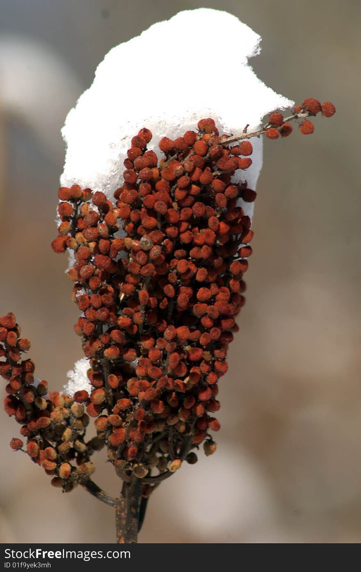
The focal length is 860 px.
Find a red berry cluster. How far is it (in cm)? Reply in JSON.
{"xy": [146, 307], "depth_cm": 25.6}
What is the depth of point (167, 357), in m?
0.24
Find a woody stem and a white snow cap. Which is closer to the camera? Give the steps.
Woody stem: pixel (129, 512), depth ~ 28.7 cm
White snow cap: pixel (167, 95), depth ~ 25.8 cm
Depths: 25.8 < 28.7
Closer: white snow cap
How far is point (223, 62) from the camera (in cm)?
26.5
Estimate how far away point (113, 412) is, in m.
0.26
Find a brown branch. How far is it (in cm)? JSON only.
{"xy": [263, 128], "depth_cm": 24.9}
